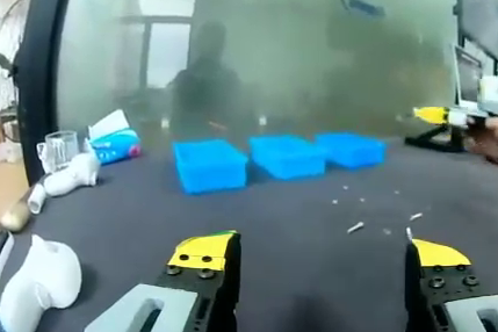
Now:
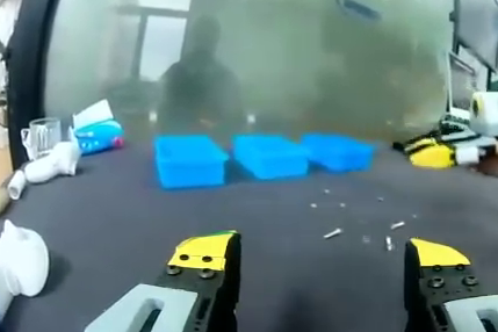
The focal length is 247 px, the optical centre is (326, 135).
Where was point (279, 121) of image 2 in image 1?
[290, 121]
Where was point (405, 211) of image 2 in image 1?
[420, 204]
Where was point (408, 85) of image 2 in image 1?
[415, 79]
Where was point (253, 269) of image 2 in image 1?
[280, 267]
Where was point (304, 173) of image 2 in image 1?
[322, 171]
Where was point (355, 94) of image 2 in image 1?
[364, 91]
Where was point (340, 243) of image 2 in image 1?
[361, 237]
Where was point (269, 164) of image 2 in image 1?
[286, 164]
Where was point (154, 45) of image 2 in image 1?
[163, 53]
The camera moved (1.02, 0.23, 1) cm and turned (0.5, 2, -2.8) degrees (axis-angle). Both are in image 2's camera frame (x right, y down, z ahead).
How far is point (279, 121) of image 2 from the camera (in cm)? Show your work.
Match in image 1: (290, 121)
Lens distortion: small
With the camera's turn undone = (290, 121) rotated by (-0.5, -2, 2.8) degrees = (282, 121)
Parallax in x = 282 - 279 = 3 px, too small to triangulate
Estimated depth ≈ 77.4 cm
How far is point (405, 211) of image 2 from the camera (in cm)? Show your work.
Match in image 1: (420, 204)
Lens distortion: too large to triangulate
Estimated depth ≈ 36.7 cm
